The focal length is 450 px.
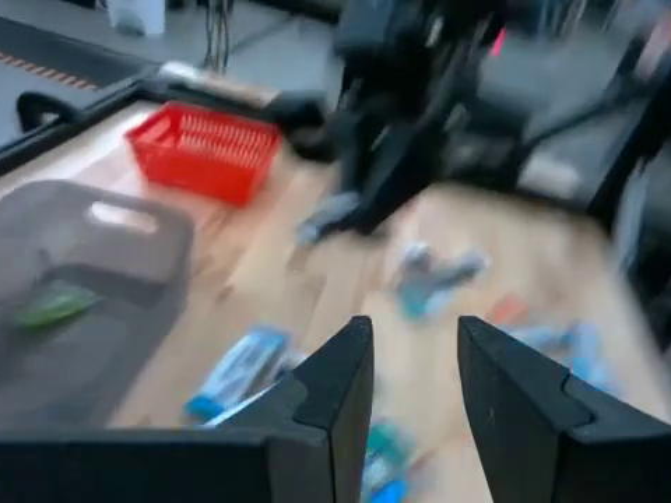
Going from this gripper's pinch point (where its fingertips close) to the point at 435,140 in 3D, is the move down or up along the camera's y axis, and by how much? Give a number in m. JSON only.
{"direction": "up", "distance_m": 0.092}

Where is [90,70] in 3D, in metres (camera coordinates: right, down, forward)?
(-1.469, -1.090, 2.859)

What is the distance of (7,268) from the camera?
0.389 meters

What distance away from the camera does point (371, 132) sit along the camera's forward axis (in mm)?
310

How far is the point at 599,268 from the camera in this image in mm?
567

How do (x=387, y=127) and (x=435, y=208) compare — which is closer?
(x=387, y=127)

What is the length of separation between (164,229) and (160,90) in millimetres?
411

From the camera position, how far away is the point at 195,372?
35.9cm

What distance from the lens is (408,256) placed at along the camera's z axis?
1.679 ft

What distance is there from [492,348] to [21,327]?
384 mm

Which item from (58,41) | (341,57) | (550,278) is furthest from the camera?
(58,41)

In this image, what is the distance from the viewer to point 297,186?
59.6 cm

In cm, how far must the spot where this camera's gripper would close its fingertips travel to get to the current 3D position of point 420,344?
32.2

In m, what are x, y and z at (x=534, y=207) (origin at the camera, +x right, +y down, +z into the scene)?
(0.305, -0.067, 0.668)

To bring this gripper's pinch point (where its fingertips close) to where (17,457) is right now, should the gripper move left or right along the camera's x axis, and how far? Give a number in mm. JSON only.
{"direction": "left", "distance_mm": 45}

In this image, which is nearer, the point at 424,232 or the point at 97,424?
the point at 97,424

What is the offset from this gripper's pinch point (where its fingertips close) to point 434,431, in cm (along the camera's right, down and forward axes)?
(5.8, 12.1, 23.9)

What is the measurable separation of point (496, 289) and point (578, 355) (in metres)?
0.111

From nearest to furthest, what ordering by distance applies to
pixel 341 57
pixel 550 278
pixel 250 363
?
pixel 341 57 → pixel 250 363 → pixel 550 278

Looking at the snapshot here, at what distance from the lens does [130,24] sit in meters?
3.423

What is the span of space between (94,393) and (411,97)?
11.79 inches

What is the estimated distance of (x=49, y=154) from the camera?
0.556 meters

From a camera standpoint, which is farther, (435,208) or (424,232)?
(435,208)

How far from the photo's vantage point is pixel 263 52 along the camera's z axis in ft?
11.141

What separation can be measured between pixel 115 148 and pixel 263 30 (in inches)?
141.91

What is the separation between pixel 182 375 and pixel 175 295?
0.208 feet

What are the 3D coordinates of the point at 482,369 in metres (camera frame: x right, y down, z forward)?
(0.028, 0.023, 0.084)
